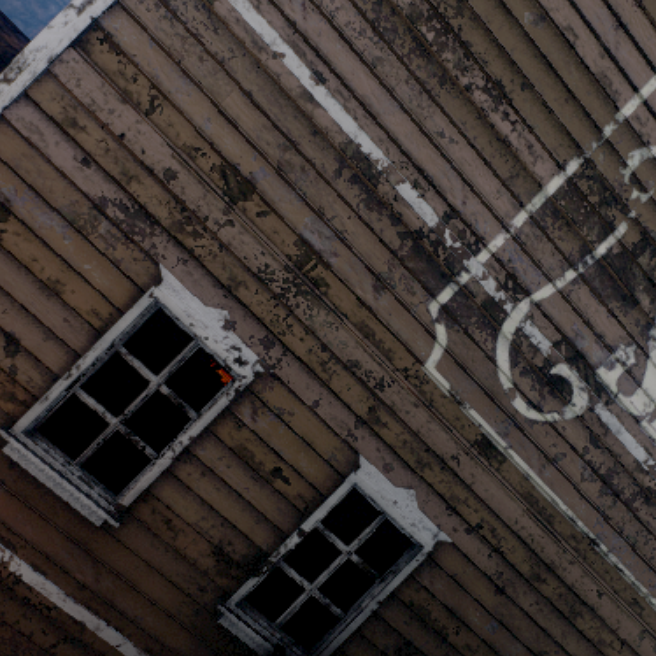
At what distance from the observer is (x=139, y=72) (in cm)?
428

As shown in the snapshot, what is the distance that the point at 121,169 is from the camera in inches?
167

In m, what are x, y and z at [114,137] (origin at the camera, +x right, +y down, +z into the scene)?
(-1.43, -1.25, 4.26)

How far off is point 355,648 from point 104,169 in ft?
13.4

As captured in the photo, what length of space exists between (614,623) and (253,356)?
3.94 m

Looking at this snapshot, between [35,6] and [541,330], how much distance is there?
67456mm

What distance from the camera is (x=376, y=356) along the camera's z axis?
14.3ft

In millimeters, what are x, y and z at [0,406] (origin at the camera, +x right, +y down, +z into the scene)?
(-2279, 584, 4174)

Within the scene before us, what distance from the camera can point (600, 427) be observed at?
4.48 meters

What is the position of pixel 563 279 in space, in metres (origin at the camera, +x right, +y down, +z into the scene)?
(1.92, -0.38, 4.47)

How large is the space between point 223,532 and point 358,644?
4.87 ft

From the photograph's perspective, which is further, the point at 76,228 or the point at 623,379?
the point at 623,379

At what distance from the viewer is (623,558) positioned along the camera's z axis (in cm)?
449

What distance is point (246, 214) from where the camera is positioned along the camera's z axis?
4.32 meters

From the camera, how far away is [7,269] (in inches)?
165

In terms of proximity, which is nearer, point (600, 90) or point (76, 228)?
point (76, 228)

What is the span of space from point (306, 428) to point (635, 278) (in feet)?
9.76

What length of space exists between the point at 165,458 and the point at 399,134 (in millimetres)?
2960

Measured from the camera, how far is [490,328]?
4.43 m

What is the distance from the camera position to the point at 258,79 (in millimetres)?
4322
